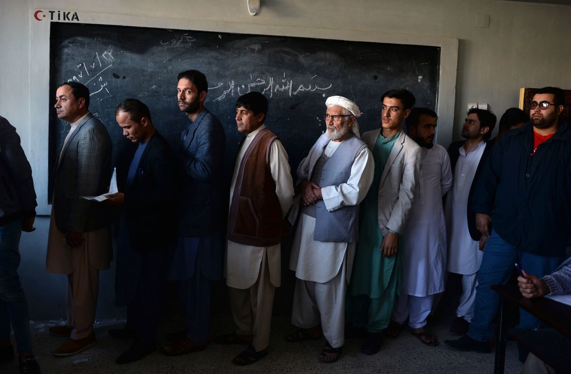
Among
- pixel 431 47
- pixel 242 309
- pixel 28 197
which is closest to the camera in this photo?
pixel 28 197

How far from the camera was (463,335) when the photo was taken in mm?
3406

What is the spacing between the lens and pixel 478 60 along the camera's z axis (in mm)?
3793

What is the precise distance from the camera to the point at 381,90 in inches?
144

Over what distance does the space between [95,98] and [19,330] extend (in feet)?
5.43

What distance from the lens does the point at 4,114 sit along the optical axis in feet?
10.6

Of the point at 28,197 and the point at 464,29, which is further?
the point at 464,29

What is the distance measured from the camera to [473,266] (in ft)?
11.1

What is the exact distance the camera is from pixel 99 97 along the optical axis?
131 inches

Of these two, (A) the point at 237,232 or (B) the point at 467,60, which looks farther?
(B) the point at 467,60

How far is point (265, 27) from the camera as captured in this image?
341 cm

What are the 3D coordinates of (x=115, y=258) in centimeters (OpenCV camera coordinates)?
(-131, 55, 348)

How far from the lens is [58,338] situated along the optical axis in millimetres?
3121

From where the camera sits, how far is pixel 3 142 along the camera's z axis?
246cm

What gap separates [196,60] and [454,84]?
6.89 ft

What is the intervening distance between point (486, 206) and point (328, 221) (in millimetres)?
1102

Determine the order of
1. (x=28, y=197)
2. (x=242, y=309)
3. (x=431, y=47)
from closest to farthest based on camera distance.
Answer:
(x=28, y=197), (x=242, y=309), (x=431, y=47)

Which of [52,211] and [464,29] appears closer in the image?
[52,211]

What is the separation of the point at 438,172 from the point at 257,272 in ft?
4.99

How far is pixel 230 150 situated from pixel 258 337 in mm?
1428

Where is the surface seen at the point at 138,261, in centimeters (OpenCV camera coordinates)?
(-92, 46, 280)

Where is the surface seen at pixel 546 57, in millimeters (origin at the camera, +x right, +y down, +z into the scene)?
(2253, -1112, 3885)

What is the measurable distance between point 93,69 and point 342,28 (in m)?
1.91
